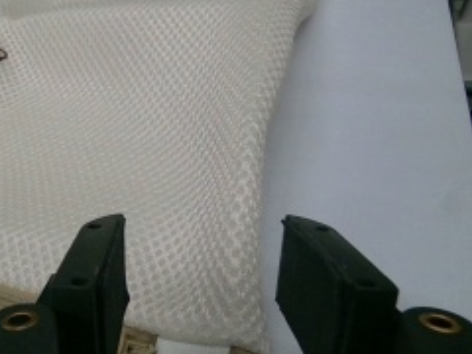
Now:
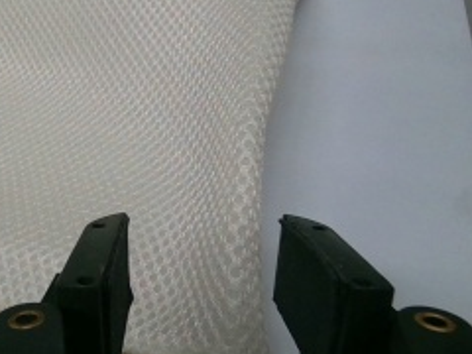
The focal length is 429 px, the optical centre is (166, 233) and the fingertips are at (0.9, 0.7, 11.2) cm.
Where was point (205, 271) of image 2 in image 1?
[208, 254]
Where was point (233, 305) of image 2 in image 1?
[233, 282]
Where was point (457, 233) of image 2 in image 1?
[444, 232]
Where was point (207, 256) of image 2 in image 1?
[211, 241]
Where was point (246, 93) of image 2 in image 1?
[249, 100]
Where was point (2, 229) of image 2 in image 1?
[25, 218]
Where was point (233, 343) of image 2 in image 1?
[232, 315]
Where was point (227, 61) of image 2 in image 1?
[232, 75]
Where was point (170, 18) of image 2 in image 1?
[182, 38]
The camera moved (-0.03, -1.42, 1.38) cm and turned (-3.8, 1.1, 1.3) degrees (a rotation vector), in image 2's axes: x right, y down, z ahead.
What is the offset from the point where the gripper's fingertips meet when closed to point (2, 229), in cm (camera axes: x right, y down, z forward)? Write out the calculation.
Match in image 1: (25, 218)
Lens distortion: small
Corrected for the turn = (25, 218) rotated by (3.8, -1.1, -1.3) degrees = (15, 193)
Parallax in y = 193 - 229 = -36 px
Pixels from centre = 193 - 233 = -40 px
Depth = (focal length · move down - pixels from centre · move ahead) / parallax = (429 · (-1.42) - (-40) · 1.38) / (-36) = (-609.18 - (-55.2)) / (-36) = -553.98 / (-36) = 15.4 cm
Right of the camera = (x - centre x) · depth / focal length = (2 - 166) · 15.4 / 429 = -5.9 cm
Down from the camera = (y - centre y) · depth / focal length = (229 - 233) · 15.4 / 429 = -0.1 cm
From the fingertips = (right, down, depth) - fingertips = (-5.9, -0.1, 15.4) - (0.9, 0.7, 11.2) = (-6.8, -0.8, 4.2) cm
Between the fingers? no
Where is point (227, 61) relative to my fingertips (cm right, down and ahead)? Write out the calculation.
Match in image 1: (232, 75)
Lens distortion: small
Corrected for the turn = (232, 75) rotated by (3.8, -1.1, -1.3) degrees = (221, 41)
Parallax in y = 41 - 61 = -20 px
Pixels from centre = 41 - 233 = -192 px
Depth = (focal length · move down - pixels from centre · move ahead) / parallax = (429 · (-1.42) - (-192) · 1.38) / (-20) = (-609.18 - (-264.96)) / (-20) = -344.22 / (-20) = 17.2 cm
Right of the camera = (x - centre x) · depth / focal length = (227 - 166) · 17.2 / 429 = 2.4 cm
Down from the camera = (y - centre y) · depth / focal length = (61 - 233) · 17.2 / 429 = -6.9 cm
From the fingertips = (right, down, depth) - fingertips = (2.4, -6.9, 17.2) - (0.9, 0.7, 11.2) = (1.5, -7.6, 6.0) cm
Between the fingers? no
